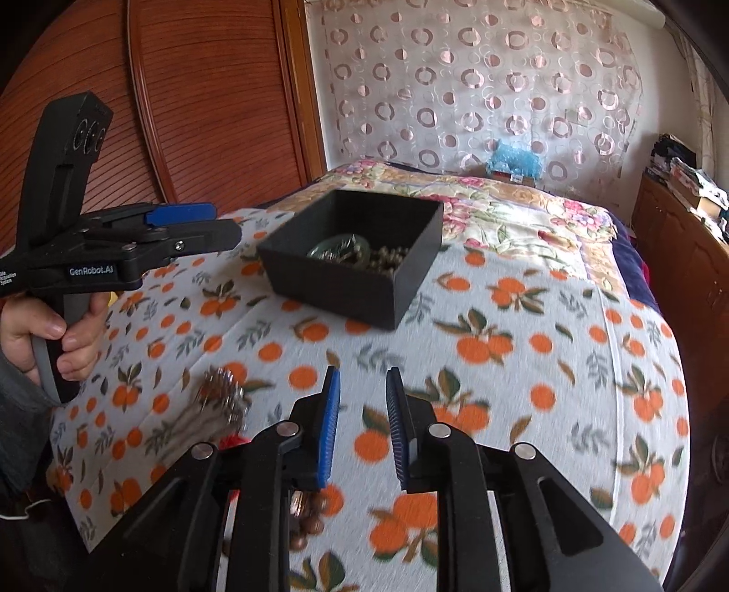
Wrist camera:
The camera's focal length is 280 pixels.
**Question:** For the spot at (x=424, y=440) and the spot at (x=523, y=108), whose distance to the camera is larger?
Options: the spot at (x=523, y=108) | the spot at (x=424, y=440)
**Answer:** the spot at (x=523, y=108)

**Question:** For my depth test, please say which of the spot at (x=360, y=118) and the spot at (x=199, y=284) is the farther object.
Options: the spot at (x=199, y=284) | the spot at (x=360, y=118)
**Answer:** the spot at (x=360, y=118)

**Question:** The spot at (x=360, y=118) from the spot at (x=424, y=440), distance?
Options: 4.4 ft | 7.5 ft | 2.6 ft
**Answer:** 7.5 ft

